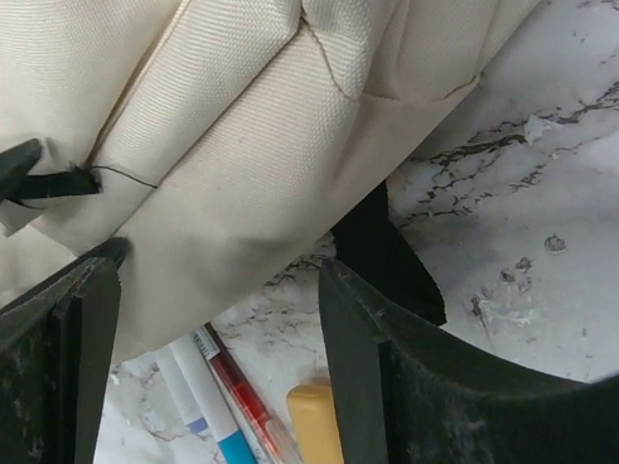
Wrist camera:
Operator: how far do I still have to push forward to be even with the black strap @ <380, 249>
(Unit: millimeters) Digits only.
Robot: 34
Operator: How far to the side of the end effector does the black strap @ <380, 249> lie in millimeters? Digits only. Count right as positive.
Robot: 58
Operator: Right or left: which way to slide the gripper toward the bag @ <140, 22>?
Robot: left
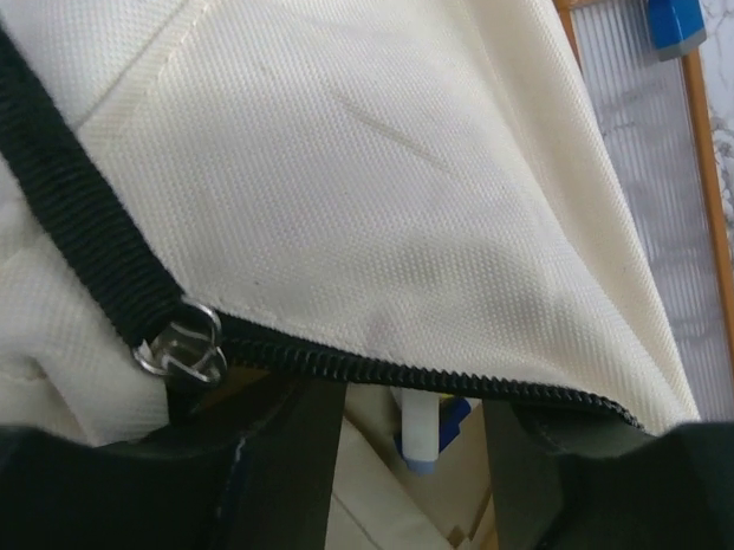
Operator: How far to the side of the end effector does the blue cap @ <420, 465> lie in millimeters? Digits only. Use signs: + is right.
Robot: 1
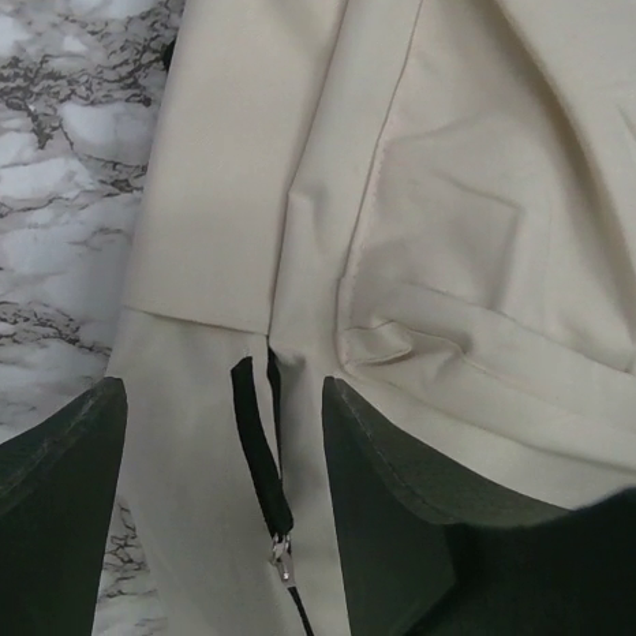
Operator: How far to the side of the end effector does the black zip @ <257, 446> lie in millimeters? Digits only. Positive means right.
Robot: 9
